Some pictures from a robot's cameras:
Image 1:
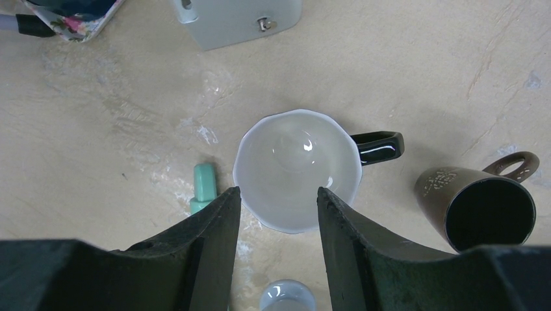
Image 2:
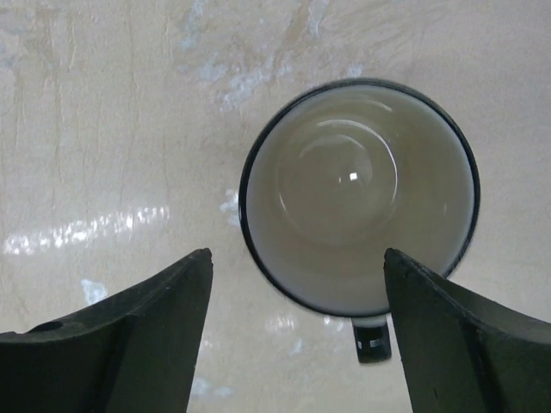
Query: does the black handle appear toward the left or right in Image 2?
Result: right
